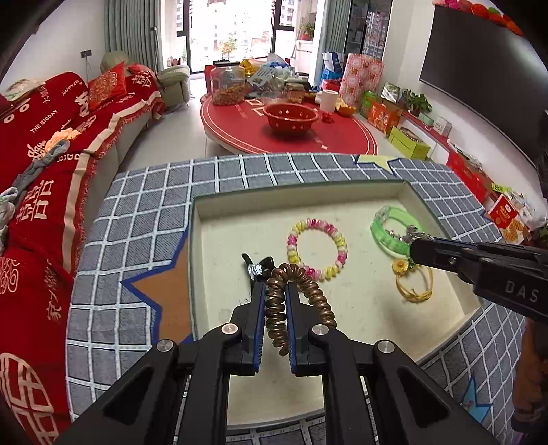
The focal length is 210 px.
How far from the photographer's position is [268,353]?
150 millimetres

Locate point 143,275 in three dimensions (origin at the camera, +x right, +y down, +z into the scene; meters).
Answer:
(-0.137, 0.042, 0.183)

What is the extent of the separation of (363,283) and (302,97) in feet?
3.139

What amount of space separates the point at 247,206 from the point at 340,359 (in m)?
0.194

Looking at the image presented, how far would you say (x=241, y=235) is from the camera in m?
0.220

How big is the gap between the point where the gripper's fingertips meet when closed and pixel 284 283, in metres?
0.011

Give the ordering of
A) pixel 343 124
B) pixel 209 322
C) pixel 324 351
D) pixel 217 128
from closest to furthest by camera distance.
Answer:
1. pixel 324 351
2. pixel 209 322
3. pixel 217 128
4. pixel 343 124

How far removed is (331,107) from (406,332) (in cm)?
94.1

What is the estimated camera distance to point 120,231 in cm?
21.6

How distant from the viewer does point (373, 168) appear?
336 millimetres

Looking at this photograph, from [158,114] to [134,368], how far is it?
7.339 ft

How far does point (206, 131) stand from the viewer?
67.1 cm

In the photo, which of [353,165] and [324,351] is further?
[353,165]

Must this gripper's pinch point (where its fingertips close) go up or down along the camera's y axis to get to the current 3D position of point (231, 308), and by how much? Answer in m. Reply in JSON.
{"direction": "down", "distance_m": 0.029}

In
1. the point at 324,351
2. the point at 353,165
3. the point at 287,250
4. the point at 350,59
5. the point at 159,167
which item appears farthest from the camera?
the point at 350,59

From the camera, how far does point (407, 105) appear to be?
1686 mm

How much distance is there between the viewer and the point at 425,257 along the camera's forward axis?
0.122 metres

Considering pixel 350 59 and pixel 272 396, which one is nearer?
pixel 272 396

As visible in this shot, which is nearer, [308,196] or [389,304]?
[389,304]

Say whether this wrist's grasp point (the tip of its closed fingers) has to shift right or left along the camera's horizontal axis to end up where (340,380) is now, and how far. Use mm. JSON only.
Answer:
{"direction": "right", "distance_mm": 20}

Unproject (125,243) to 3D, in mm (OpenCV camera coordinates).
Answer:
(-181, 11, 206)

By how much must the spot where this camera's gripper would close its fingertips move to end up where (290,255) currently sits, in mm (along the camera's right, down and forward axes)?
(14, -15, 68)

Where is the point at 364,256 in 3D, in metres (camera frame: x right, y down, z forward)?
(0.094, 0.024, 0.213)

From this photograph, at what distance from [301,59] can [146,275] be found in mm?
4375

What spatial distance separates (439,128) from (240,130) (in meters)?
1.968

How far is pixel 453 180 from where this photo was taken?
36.5cm

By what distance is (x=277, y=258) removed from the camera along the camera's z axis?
0.206m
